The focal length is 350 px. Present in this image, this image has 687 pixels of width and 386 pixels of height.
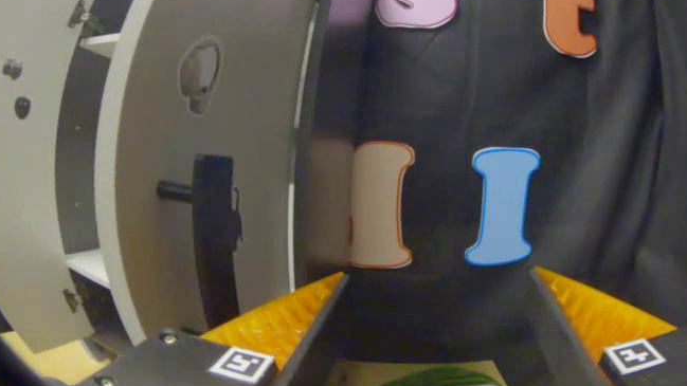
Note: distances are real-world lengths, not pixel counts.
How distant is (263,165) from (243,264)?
99mm

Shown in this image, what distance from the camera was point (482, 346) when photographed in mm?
773

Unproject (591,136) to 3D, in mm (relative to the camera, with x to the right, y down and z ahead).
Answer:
(589, -135, 645)

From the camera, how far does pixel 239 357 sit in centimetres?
8.5

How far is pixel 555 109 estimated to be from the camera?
647mm

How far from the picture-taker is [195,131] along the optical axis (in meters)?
0.19

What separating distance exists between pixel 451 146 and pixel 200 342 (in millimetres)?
682

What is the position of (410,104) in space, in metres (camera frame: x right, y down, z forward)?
(0.139, -0.213, 0.685)

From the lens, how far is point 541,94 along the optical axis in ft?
2.12

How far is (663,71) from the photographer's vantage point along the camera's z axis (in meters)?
0.55

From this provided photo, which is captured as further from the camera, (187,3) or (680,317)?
(680,317)

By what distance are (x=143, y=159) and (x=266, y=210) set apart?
17.2 centimetres

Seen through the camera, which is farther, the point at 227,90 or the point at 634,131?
the point at 634,131

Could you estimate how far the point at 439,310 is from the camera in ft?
2.51

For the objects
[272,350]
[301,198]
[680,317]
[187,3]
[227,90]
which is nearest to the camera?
[272,350]

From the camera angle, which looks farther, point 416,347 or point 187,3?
point 416,347

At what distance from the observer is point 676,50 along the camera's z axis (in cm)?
48.7

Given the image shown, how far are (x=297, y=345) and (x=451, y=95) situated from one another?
0.69m

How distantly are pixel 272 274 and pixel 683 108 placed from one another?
972 millimetres

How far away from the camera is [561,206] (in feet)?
2.26

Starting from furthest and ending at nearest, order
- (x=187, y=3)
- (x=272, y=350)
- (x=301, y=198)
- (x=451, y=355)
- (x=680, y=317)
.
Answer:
(x=451, y=355), (x=680, y=317), (x=301, y=198), (x=187, y=3), (x=272, y=350)

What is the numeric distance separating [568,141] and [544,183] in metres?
0.13

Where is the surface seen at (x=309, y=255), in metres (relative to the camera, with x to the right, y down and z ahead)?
(-0.042, 0.083, 0.394)
